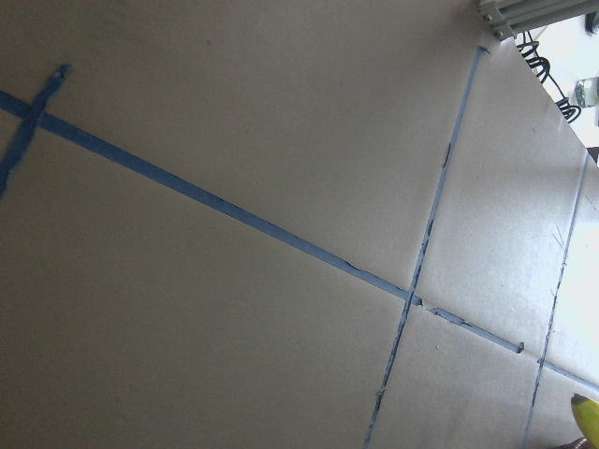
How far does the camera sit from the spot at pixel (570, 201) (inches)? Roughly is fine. Its depth is about 30 inches.
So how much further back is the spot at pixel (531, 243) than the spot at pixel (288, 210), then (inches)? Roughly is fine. Roughly 12 inches.
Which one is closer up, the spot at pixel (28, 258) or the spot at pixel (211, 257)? The closer one is the spot at pixel (28, 258).
